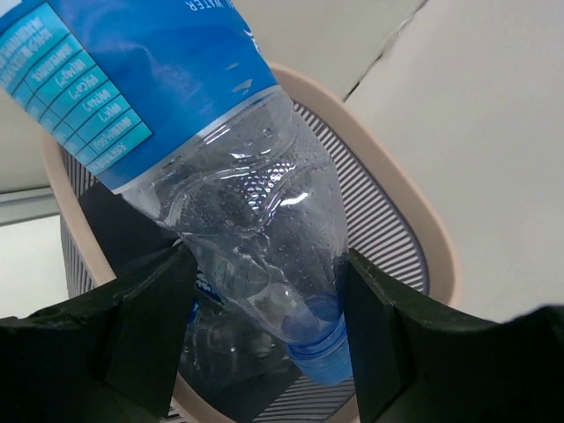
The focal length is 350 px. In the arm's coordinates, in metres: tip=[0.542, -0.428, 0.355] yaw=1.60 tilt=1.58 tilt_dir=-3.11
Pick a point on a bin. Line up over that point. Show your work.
Bin: at (431, 256)
Spot straight below the gripper: (267, 253)
Offset right in the picture ≈ 0.162 m
Offset up in the picture ≈ 0.069 m
Picture right, in the arm's axes = (cos(yaw), sin(yaw)) = (cos(1.60), sin(1.60)) = (-0.029, 1.000)
Picture up, in the arm's axes = (-sin(yaw), cos(yaw)) = (-1.000, -0.029)
Move = offset right × picture right + offset up × picture up = 0.162 × (-0.029, 1.000) + 0.069 × (-1.000, -0.029) = (-0.074, 0.160) m
New position = tip + move = (0.542, -0.428) + (-0.074, 0.160) = (0.468, -0.268) m
Length of the move = √((-0.074)² + 0.160²) = 0.176 m
Already lined up (within 0.02 m)? 0.176 ≥ 0.02, so no
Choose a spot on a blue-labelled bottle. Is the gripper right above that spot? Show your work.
Blue-labelled bottle: at (256, 203)
Spot straight below the gripper: (267, 253)
Offset right in the picture ≈ -0.020 m
Offset up in the picture ≈ -0.006 m (as if seen from straight overhead; perspective puts the point's pixel above the landing spot)
Picture right, in the arm's axes = (cos(yaw), sin(yaw)) = (cos(1.60), sin(1.60)) = (-0.029, 1.000)
Picture up, in the arm's axes = (-sin(yaw), cos(yaw)) = (-1.000, -0.029)
Move = offset right × picture right + offset up × picture up = -0.020 × (-0.029, 1.000) + (-0.006) × (-1.000, -0.029) = (0.007, -0.020) m
New position = tip + move = (0.542, -0.428) + (0.007, -0.020) = (0.549, -0.448) m
Length of the move = √(0.007² + (-0.020)²) = 0.021 m
Lined up (within 0.02 m)? 0.021 ≥ 0.02, so no
